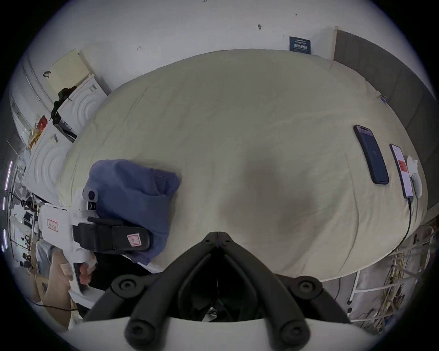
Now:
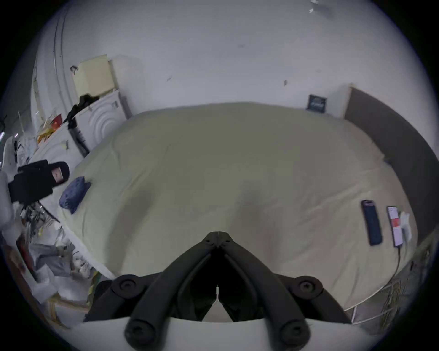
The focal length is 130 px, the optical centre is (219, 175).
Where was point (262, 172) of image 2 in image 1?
[216, 96]
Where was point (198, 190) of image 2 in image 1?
[150, 126]
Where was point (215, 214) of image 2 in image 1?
[161, 141]
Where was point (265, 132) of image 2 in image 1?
[229, 67]
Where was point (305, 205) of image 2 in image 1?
[265, 119]
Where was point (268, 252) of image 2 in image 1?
[211, 171]
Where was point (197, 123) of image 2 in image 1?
[164, 77]
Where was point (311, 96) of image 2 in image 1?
[291, 38]
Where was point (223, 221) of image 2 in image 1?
[167, 146]
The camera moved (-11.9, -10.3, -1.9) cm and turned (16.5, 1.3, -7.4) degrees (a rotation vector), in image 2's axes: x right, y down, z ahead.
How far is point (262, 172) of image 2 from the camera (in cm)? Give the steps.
In image 1: (216, 96)
Lens distortion: too large to triangulate
Estimated depth ≈ 36.0 cm
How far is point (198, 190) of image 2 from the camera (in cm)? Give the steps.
In image 1: (150, 126)
Lens distortion: too large to triangulate
Estimated depth ≈ 33.8 cm
